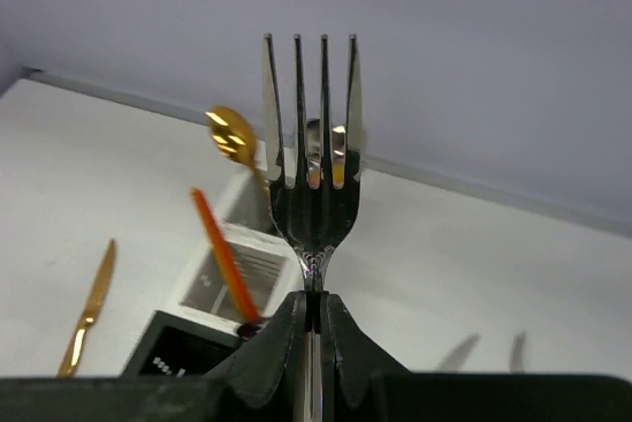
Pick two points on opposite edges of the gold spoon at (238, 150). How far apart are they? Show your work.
Actual size ≈ 3.5 cm
Endpoints: (228, 157), (256, 139)
Size in pixels = √((256 - 228)² + (157 - 139)²) = 33 px
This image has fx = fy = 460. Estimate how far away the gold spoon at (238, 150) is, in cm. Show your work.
Distance from the camera = focal length · actual size / size in pixels = 460 · 3.5 / 33 = 48.8 cm
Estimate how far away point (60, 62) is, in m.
0.77
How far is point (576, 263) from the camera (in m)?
0.55
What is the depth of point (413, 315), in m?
0.52
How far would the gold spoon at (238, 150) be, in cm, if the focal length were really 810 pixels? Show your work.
Distance from the camera = focal length · actual size / size in pixels = 810 · 3.5 / 33 = 85.9 cm
